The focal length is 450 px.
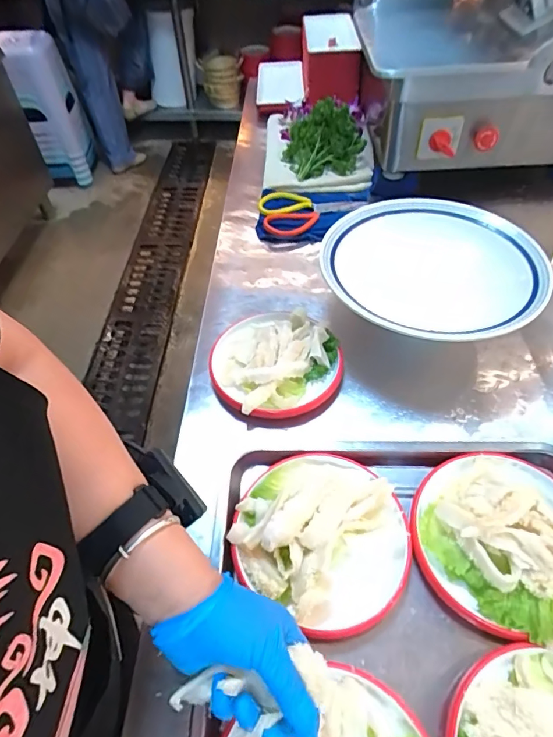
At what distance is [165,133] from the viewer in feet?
8.286

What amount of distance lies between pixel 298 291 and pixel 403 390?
221 mm

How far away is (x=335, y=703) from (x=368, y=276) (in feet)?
1.614

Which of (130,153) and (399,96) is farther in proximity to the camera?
(130,153)

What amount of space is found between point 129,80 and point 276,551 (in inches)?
99.73

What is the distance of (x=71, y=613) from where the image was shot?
0.784 ft

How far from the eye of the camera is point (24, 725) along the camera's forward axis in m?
0.199

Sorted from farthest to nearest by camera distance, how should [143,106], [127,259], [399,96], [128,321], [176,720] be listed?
[143,106], [127,259], [128,321], [399,96], [176,720]

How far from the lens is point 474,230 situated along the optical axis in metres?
0.657

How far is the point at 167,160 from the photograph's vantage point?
2.415m

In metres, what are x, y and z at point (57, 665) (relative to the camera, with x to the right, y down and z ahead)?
(-0.109, 0.147, 0.225)

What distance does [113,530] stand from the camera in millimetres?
315

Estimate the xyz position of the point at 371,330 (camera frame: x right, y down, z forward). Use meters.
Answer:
(0.138, -0.056, 0.661)

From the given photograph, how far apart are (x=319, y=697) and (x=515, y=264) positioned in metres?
0.502

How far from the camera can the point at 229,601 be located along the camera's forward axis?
326mm

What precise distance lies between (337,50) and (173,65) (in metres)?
1.730

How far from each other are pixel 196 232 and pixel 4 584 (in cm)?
201.0

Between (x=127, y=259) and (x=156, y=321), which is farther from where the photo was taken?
(x=127, y=259)

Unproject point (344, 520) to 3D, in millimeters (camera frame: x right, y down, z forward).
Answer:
(65, 146, 436)

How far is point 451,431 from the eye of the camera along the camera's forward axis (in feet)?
1.803

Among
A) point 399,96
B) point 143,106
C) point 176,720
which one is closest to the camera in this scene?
point 176,720

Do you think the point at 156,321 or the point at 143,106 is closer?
the point at 156,321

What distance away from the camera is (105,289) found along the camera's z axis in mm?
1918
